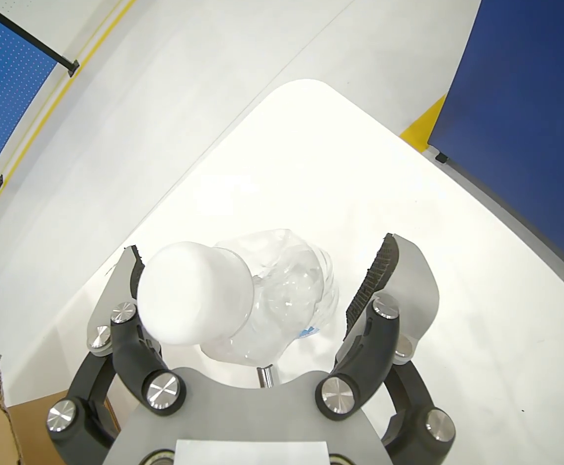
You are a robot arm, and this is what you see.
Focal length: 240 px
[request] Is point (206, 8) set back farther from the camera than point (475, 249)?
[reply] Yep.
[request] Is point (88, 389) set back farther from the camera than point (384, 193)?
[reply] Nope.
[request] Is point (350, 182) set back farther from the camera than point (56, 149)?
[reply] Nope.
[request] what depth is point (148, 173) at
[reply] Roughly 1247 millimetres.
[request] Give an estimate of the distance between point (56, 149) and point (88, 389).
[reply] Roughly 2455 millimetres.
